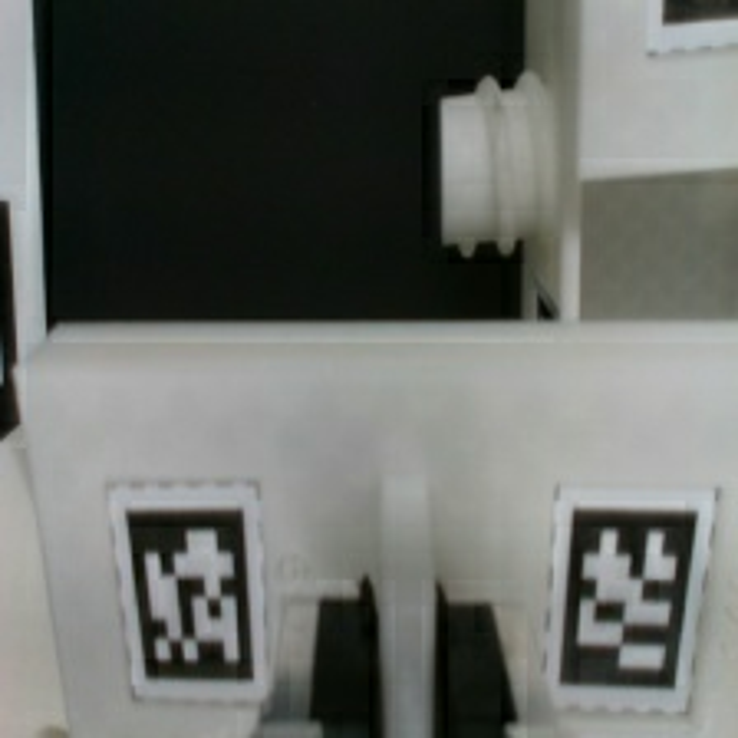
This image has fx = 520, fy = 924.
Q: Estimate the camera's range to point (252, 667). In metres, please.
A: ~0.119m
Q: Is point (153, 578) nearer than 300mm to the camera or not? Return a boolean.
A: True
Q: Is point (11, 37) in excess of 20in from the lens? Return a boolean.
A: False
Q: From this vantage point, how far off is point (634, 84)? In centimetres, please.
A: ~9.7cm
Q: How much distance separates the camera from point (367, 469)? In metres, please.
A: ~0.108m
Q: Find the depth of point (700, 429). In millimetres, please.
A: ~103mm
